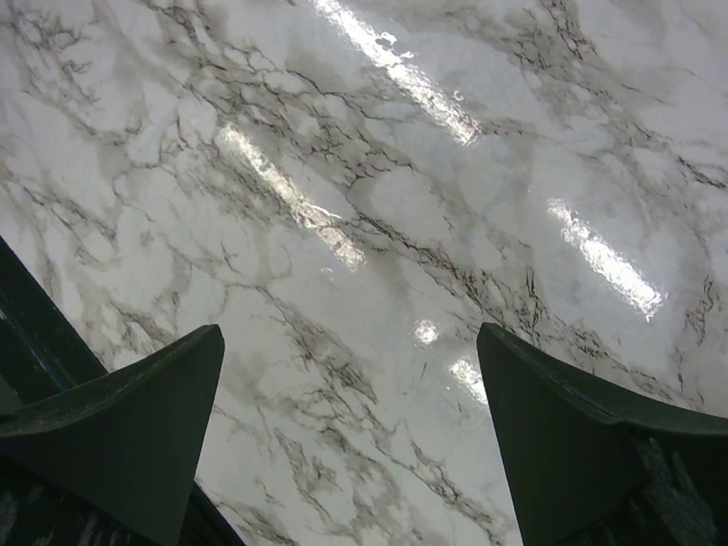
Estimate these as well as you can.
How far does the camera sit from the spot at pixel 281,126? approximately 13.6 inches
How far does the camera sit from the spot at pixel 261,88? approximately 13.6 inches
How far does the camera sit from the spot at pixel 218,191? approximately 14.6 inches
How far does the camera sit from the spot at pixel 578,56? approximately 10.7 inches
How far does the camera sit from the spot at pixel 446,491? approximately 13.5 inches
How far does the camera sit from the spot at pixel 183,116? approximately 14.7 inches
